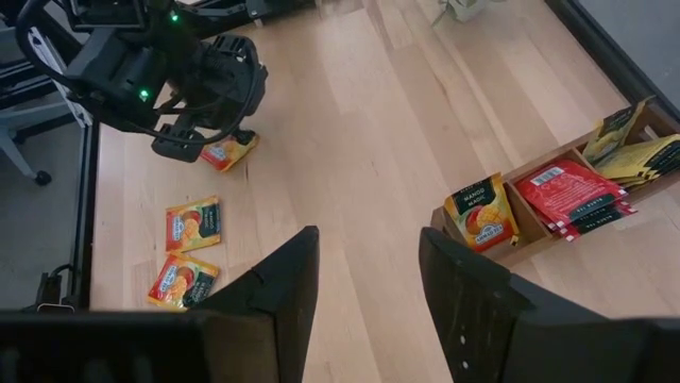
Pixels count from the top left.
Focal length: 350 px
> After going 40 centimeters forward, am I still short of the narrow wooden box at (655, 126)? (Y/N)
N
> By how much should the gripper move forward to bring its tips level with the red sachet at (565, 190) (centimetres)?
21.4
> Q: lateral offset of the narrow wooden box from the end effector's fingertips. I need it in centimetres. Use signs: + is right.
30.8
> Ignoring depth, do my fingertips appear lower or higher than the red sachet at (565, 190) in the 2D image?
lower
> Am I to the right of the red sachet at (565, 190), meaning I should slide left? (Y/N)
N
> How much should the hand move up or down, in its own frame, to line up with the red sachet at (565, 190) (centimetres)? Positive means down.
6.2
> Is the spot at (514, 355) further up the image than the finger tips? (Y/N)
N
